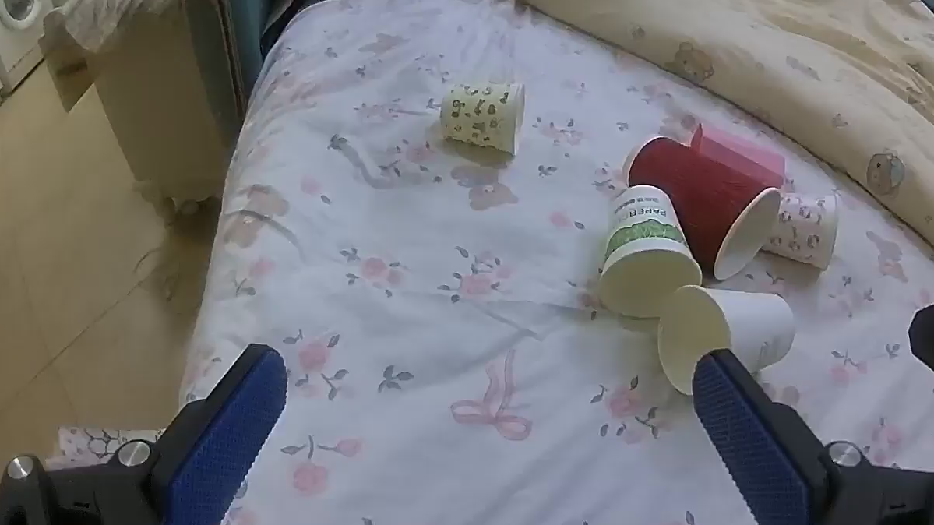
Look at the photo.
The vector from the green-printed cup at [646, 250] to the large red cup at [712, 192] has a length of 9.2 cm.
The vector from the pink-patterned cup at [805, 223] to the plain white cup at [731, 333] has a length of 17.9 cm.
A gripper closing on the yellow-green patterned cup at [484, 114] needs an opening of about 7.6 cm.
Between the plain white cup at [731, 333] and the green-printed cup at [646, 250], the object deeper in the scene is the green-printed cup.
